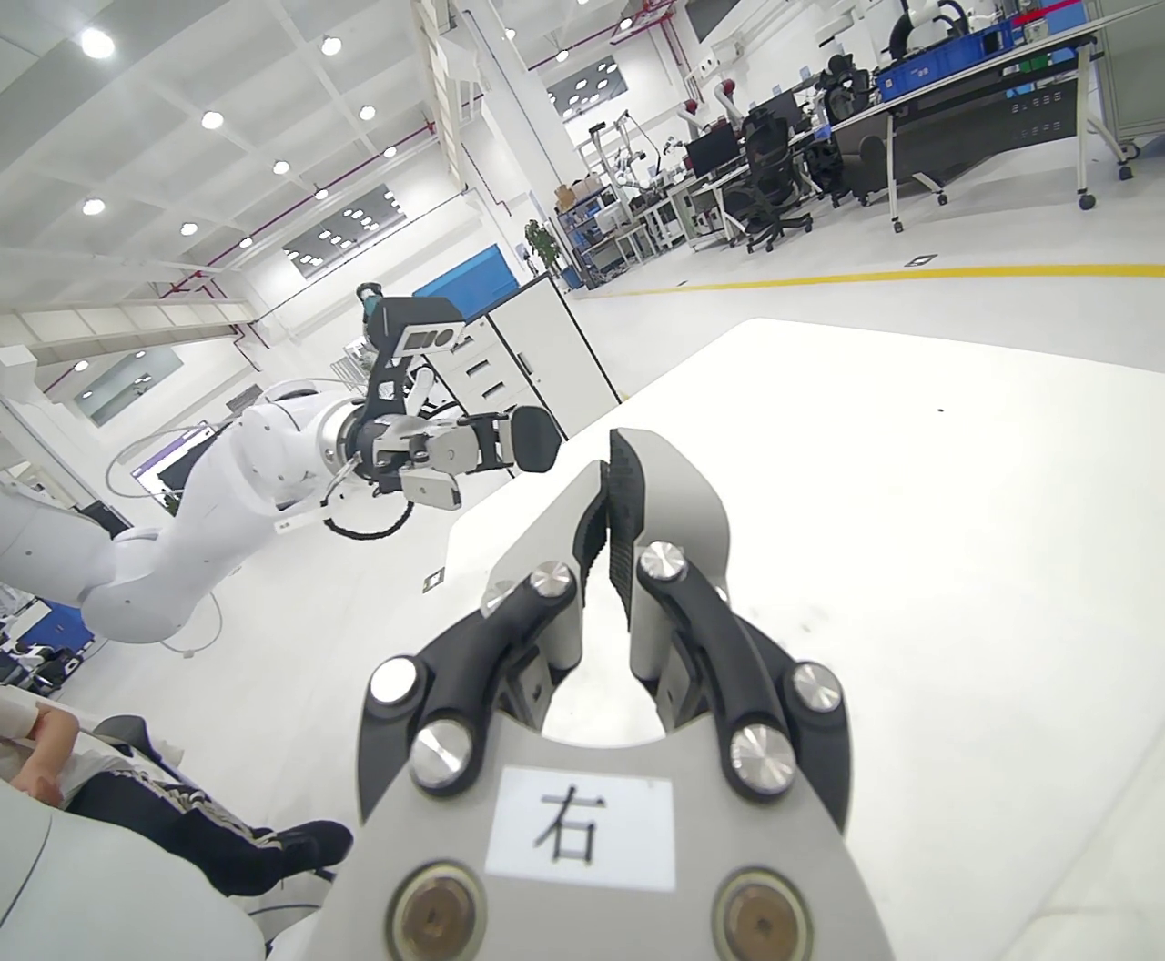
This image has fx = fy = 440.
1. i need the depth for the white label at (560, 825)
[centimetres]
around 4.8 cm
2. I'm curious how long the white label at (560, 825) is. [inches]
around 0.8 in
